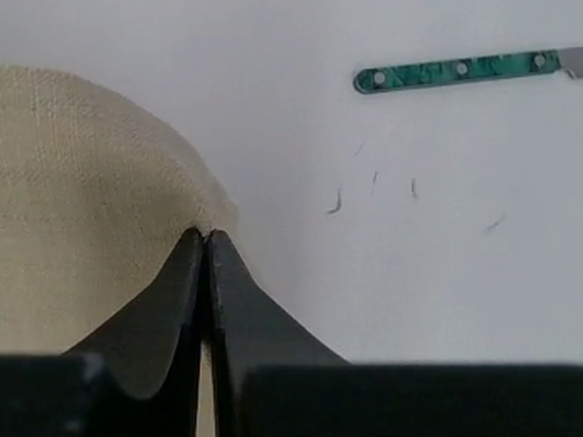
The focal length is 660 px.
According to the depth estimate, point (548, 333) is 348 millimeters from the camera.
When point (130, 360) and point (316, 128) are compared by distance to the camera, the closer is point (130, 360).
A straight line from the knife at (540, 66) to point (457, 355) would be 162 millimeters long.
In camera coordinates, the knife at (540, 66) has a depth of 368 millimeters.
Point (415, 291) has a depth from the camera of 335 millimeters.
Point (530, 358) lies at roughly 343 millimeters from the camera.
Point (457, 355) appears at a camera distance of 335 millimeters.
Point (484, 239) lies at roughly 348 millimeters from the camera.
